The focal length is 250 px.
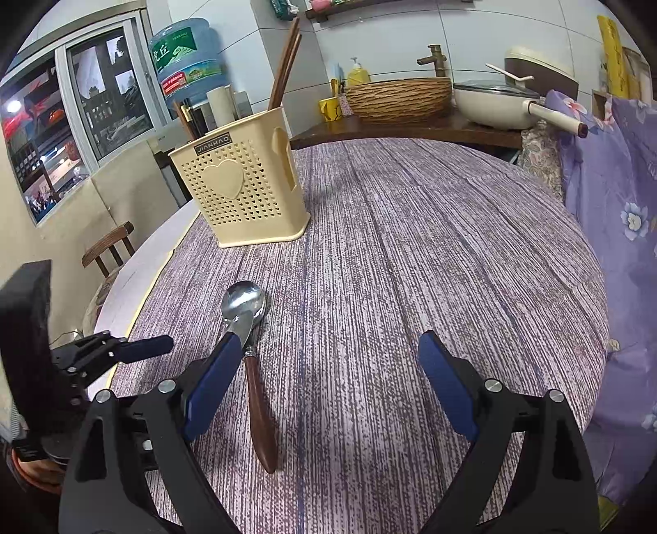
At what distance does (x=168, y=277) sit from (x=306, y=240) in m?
0.218

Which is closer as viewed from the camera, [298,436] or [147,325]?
[298,436]

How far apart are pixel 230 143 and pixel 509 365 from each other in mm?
315

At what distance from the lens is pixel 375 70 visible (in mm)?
876

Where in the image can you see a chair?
(109, 251)

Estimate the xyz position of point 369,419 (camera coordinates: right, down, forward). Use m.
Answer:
(0.025, 0.097, 0.136)

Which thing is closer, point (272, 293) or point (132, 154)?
point (272, 293)

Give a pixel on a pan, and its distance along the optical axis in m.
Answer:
[497,106], 0.446 m

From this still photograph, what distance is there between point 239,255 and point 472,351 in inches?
11.03

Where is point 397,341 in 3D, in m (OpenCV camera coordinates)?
(0.050, 0.055, 0.175)

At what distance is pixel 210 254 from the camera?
334mm

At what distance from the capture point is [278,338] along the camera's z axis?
202mm

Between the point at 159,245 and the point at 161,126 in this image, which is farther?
the point at 161,126

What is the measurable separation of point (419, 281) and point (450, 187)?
0.625 feet

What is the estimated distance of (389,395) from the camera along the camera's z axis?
0.145 meters

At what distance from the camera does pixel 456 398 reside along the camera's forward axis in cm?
7.0

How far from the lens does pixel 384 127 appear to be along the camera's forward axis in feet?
2.223

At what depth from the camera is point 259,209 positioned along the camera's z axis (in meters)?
0.287

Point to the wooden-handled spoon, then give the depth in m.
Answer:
(256, 399), 0.155 m

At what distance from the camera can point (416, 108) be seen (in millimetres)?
618
